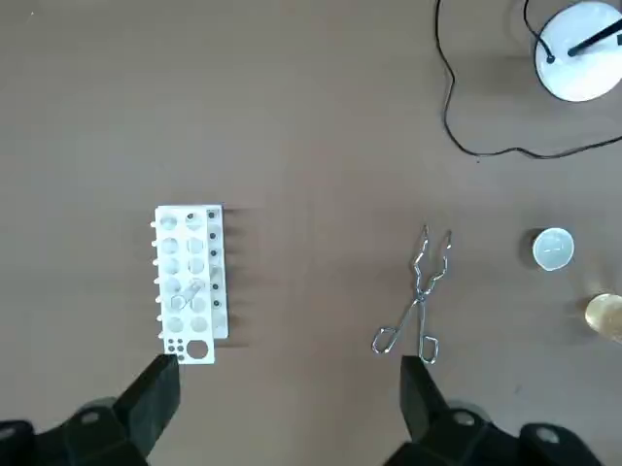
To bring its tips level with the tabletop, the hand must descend forty-five centimetres.
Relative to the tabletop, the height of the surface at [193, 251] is nine centimetres.
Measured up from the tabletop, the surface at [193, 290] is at ten centimetres.
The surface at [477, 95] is zero centimetres above the tabletop.
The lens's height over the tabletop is sixty centimetres.
